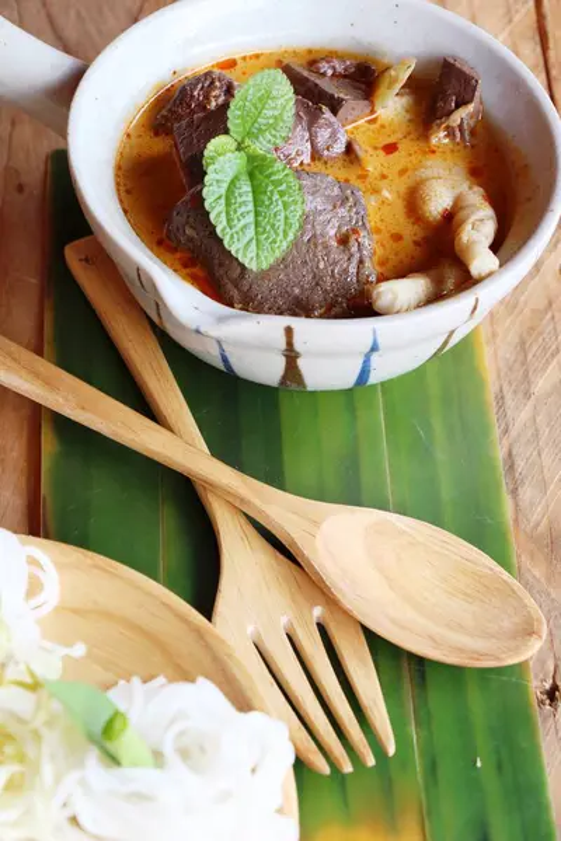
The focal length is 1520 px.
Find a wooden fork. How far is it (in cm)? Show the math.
Location: (251, 561)
Edge pixels: (79, 241), (365, 763)
Size in the image = sqrt((365 - 79)**2 + (763 - 241)**2) = 595 px
Real size ~ 17.5 cm
Distance from the camera = focal length * real size / size in the image = 1520 * 17.5 / 595 = 44.7 cm
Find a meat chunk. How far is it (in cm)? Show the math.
Location: (303, 267)
Edge pixels: (178, 247), (372, 250)
Size in the image = sqrt((372 - 178)**2 + (250 - 247)**2) = 194 px
Real size ~ 5.8 cm
Distance from the camera = focal length * real size / size in the image = 1520 * 5.8 / 194 = 45.4 cm
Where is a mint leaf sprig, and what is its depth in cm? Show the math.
Location: (255, 174)
Edge pixels: (251, 268), (258, 73)
Size in the image = sqrt((258 - 251)**2 + (268 - 73)**2) = 195 px
Real size ~ 5.8 cm
Distance from the camera = focal length * real size / size in the image = 1520 * 5.8 / 195 = 45.2 cm
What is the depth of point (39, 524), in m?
0.470
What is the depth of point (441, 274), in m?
0.459
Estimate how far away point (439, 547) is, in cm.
45.4
